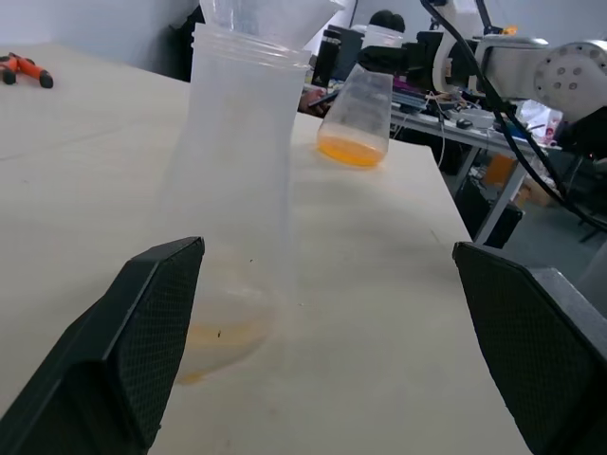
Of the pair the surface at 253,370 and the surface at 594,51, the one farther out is the surface at 594,51.
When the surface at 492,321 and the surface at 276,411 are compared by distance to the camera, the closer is the surface at 492,321.
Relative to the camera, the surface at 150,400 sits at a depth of 6.8 cm.
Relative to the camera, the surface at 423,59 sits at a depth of 39.0 cm.
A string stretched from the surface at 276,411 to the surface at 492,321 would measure 12.6 cm.
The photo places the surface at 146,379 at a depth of 6.6 cm.
